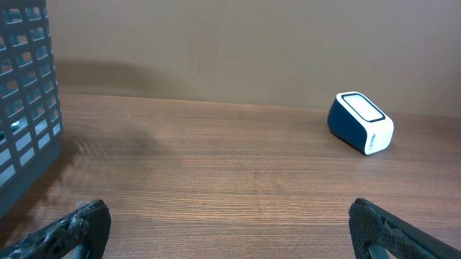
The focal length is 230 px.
Would a 30 centimetres advance of the TCP along its approach vector fall short of the basket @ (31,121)? Return a boolean.
False
How far across, left or right, is the basket from the jaws? Answer in a sentence.
Relative to the jaws, the side-to-side position of the basket is 24.9 centimetres to the left.
